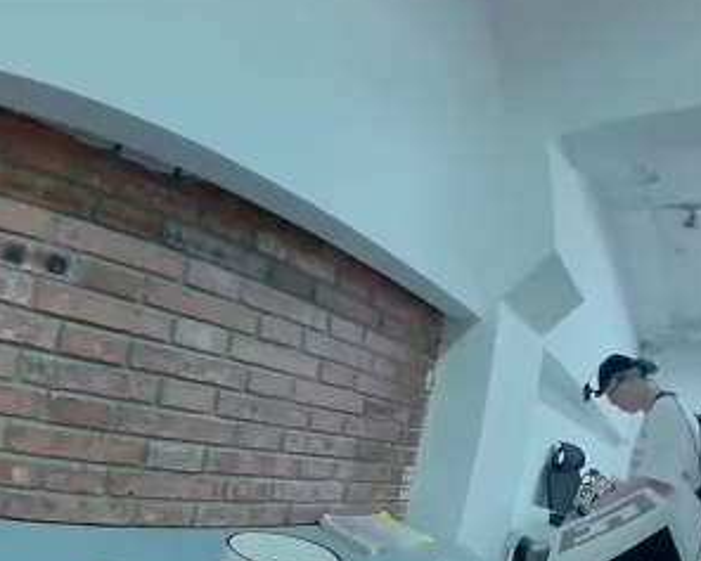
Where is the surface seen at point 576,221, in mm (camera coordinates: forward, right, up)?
(1235, 774, 236)

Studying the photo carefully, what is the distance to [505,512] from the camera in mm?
1034

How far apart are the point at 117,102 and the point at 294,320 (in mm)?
522

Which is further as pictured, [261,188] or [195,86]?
[261,188]

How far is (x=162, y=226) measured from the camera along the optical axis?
0.60 metres

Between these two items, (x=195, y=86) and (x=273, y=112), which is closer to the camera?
(x=195, y=86)

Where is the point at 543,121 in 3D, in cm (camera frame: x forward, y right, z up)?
(119.9, 64.1, 54.7)

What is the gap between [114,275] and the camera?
528 millimetres

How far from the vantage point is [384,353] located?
965 mm

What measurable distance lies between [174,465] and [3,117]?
0.69 meters

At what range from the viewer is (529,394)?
1174 millimetres

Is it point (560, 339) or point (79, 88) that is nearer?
point (79, 88)

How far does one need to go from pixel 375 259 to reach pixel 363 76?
424 millimetres

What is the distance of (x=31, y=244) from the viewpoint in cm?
44.1

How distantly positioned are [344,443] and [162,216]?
657mm

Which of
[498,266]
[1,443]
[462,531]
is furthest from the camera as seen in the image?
[498,266]

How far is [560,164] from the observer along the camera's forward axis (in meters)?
1.20

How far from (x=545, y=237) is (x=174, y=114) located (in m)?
0.97

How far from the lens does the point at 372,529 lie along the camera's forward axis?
730 millimetres

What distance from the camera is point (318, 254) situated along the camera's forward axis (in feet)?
2.79

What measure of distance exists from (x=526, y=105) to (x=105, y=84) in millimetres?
1322

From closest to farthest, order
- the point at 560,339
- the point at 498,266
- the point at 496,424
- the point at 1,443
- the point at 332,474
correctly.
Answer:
the point at 1,443
the point at 332,474
the point at 496,424
the point at 498,266
the point at 560,339

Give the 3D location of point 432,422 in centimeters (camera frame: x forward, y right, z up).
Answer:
(104.9, 26.4, -41.8)
